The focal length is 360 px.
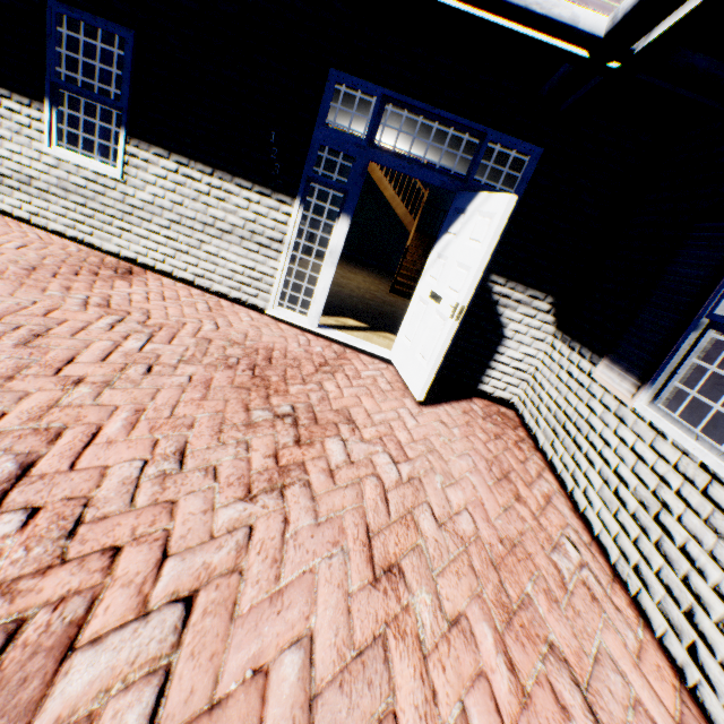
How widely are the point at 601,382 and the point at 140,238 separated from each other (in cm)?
577

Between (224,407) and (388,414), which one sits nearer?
(224,407)

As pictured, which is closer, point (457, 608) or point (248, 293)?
point (457, 608)

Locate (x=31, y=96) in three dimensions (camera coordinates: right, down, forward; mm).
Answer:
(-4081, -3272, 4465)

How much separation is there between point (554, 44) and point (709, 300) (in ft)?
7.42

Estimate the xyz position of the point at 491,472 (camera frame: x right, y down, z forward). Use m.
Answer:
(1.21, 1.03, 3.38)

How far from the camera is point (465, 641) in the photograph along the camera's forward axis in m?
1.78

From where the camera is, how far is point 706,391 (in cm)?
470

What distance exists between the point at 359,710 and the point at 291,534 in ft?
2.64

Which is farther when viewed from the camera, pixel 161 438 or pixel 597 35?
pixel 597 35

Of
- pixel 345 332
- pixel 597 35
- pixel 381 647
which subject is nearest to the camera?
pixel 381 647

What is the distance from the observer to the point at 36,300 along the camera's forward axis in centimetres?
325

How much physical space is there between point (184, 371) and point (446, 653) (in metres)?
2.67

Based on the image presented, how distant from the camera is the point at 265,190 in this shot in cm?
451

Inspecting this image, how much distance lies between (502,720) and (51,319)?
4013 mm

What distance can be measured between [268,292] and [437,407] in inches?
107

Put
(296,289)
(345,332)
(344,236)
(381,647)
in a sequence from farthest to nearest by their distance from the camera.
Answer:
1. (296,289)
2. (345,332)
3. (344,236)
4. (381,647)

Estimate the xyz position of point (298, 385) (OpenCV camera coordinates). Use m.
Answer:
(-0.63, 0.23, 3.58)

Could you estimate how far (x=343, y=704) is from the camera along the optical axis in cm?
138

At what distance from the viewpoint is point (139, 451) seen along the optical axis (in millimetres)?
2119

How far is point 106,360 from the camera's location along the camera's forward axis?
281cm

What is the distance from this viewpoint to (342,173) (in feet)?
44.0

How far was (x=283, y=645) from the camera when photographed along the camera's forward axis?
148cm
